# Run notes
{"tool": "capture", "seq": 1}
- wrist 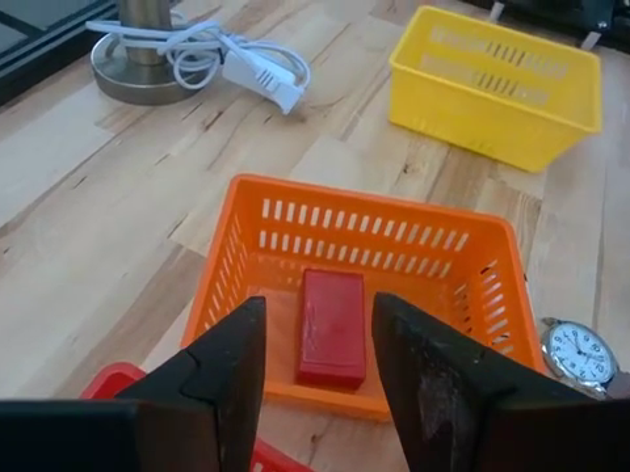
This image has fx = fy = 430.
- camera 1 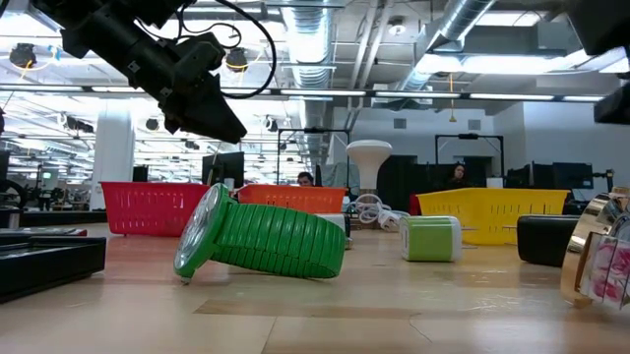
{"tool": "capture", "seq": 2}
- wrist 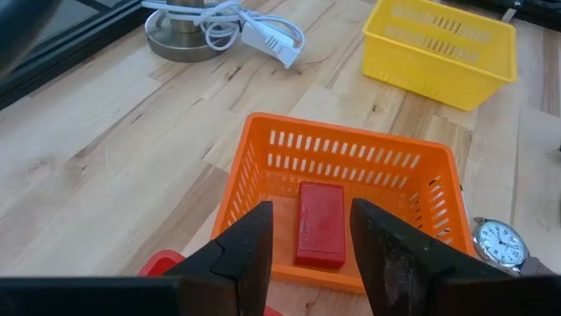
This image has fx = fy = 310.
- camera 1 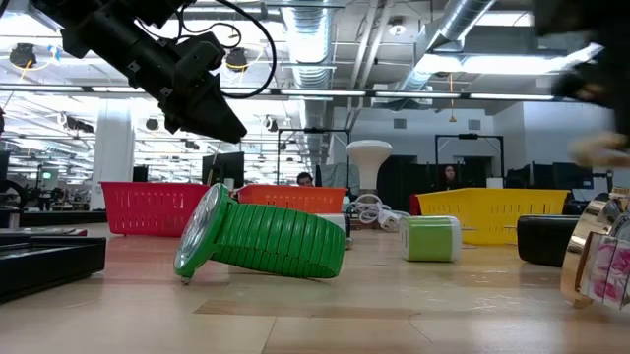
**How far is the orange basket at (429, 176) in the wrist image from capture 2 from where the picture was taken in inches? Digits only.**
9.3

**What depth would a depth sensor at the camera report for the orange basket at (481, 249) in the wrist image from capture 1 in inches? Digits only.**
9.7

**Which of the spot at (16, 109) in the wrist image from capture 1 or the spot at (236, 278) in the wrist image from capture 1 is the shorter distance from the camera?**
spot at (236, 278) in the wrist image from capture 1

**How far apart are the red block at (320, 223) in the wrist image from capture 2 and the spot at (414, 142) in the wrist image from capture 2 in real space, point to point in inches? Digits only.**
3.7

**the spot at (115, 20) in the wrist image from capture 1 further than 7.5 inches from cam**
Yes

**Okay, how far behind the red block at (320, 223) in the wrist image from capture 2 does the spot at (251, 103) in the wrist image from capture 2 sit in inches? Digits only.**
3.7

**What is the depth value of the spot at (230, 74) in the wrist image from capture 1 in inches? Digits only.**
13.7

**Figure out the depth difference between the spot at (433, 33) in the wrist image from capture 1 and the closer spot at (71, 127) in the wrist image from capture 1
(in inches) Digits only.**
3.2

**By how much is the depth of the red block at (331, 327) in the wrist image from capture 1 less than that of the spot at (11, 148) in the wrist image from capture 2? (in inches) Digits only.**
1.6

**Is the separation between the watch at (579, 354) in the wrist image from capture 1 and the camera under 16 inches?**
Yes

